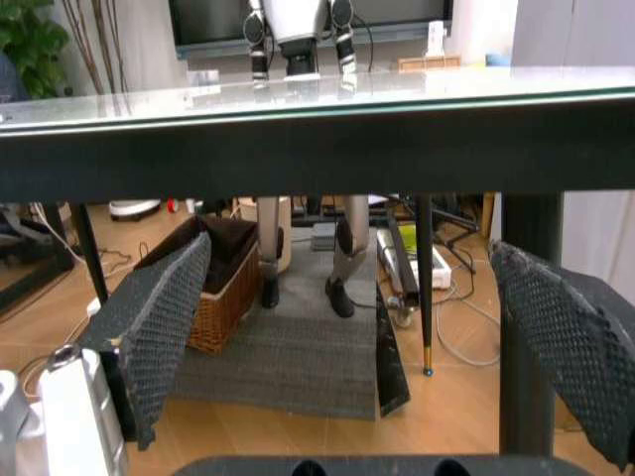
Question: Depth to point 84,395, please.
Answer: ~6.1 cm

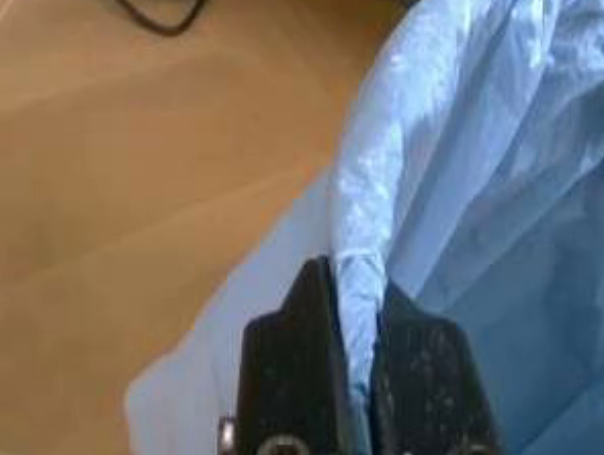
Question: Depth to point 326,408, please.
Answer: ~8.9 cm

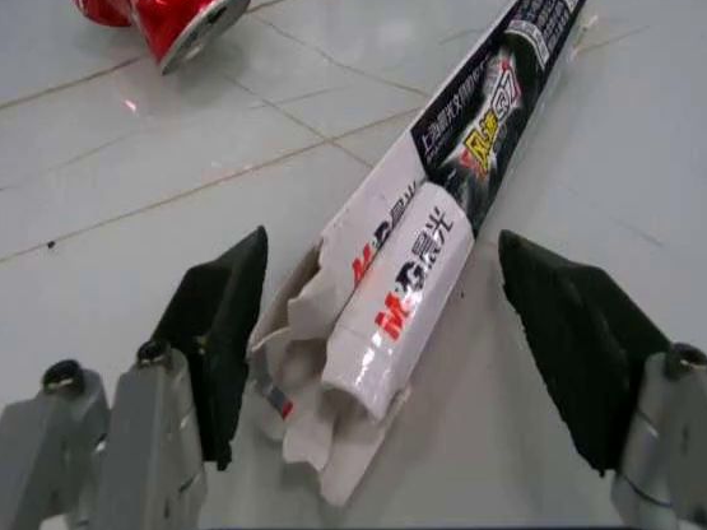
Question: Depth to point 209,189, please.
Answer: ~14.5 cm

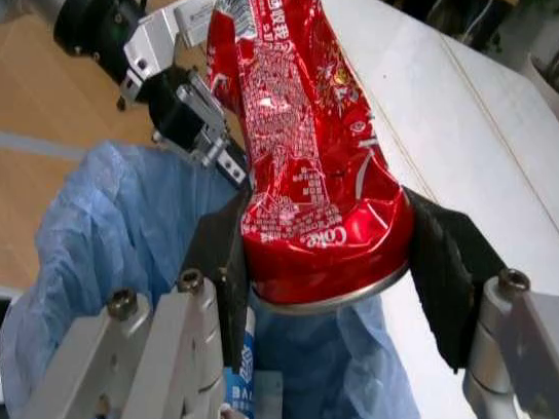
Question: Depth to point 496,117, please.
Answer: ~69.6 cm

